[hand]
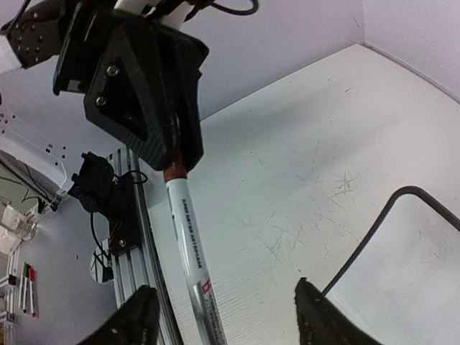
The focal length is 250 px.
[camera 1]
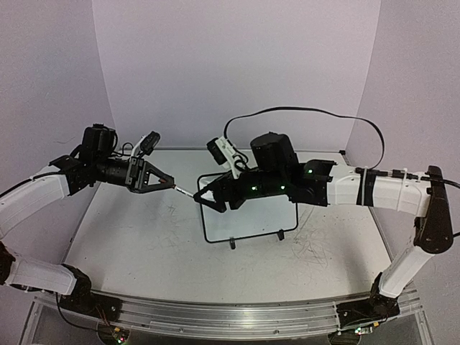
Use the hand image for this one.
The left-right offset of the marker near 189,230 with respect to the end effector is 0.7 inches to the left.
